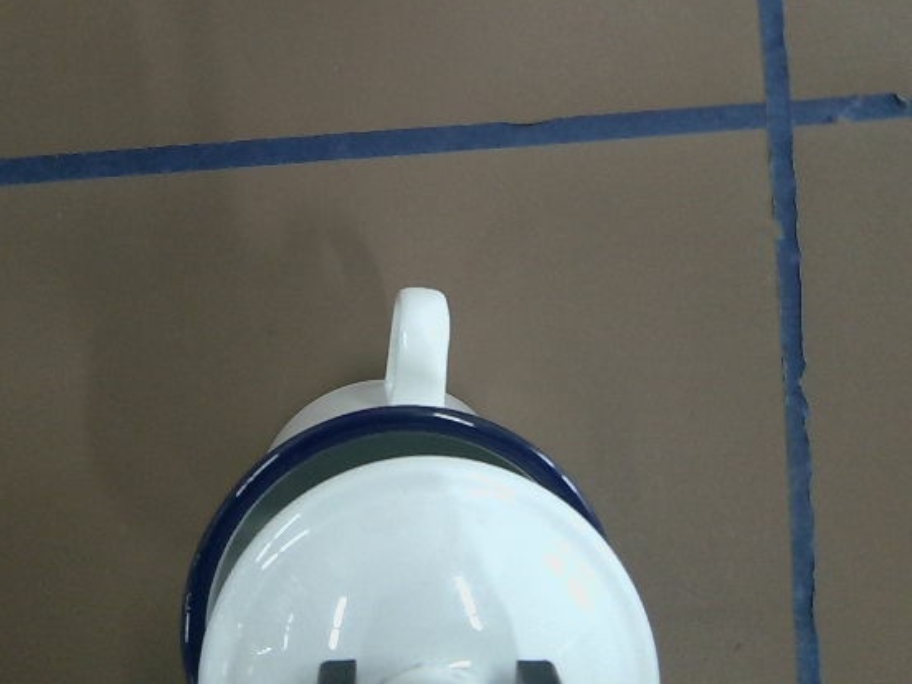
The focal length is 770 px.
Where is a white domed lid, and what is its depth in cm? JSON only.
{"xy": [422, 567], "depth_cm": 14.7}
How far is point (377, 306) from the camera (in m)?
0.284
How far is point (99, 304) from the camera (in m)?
0.280
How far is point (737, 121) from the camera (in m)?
0.286
